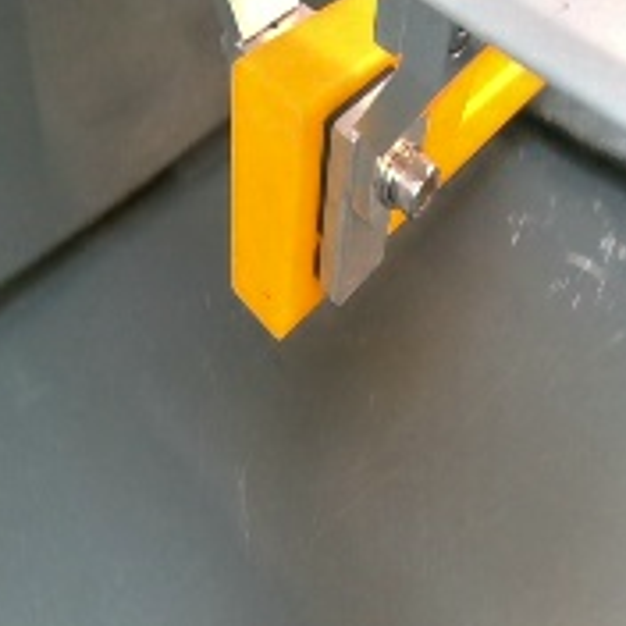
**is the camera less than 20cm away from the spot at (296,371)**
Yes.

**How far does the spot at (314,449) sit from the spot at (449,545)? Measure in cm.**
That's roughly 4.1cm.

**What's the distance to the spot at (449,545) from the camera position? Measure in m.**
The camera is 0.147m from the spot at (449,545).

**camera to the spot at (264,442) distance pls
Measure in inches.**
Approximately 6.2in.

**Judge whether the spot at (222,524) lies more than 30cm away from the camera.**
No.

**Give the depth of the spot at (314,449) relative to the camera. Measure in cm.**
15.8cm from the camera.

